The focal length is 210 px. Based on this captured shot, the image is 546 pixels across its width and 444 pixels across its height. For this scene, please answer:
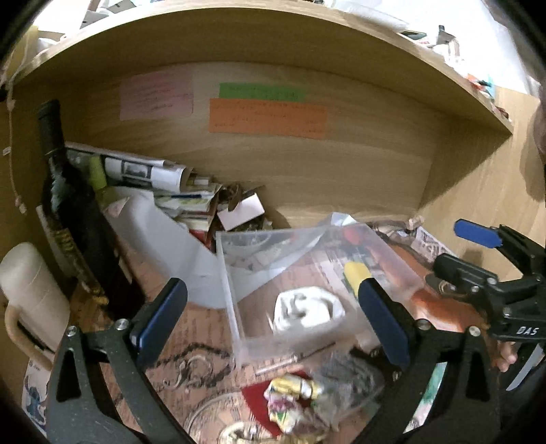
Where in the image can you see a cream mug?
(31, 294)

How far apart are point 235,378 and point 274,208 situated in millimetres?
314

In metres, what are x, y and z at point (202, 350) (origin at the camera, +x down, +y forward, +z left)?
(0.152, 0.201, 0.082)

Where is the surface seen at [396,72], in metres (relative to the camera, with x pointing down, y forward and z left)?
(-0.190, 0.184, -0.158)

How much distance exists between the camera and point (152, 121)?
0.962 feet

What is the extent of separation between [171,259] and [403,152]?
492 mm

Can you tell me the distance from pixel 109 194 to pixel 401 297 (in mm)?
387

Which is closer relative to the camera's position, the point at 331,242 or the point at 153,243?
the point at 153,243

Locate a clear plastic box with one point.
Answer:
[239,290]

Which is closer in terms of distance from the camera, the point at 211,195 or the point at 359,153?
the point at 211,195

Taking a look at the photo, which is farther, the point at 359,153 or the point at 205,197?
the point at 359,153

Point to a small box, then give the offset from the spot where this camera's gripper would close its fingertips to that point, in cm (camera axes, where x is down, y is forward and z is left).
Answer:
(242, 212), offset (-4.8, 20.1, 4.8)

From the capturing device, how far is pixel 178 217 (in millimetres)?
272

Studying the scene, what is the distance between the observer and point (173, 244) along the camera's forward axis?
0.850ft

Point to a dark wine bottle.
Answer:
[68,212]

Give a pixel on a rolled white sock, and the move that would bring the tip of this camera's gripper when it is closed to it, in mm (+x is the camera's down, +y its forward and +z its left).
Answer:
(305,309), offset (56, 68, -34)

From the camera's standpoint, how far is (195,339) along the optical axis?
212 millimetres

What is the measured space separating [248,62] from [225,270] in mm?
316

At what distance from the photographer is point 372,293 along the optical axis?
0.301 feet

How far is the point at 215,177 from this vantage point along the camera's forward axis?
36.9 centimetres

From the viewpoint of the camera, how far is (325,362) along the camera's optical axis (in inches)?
7.32

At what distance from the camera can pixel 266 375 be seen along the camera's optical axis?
0.184m
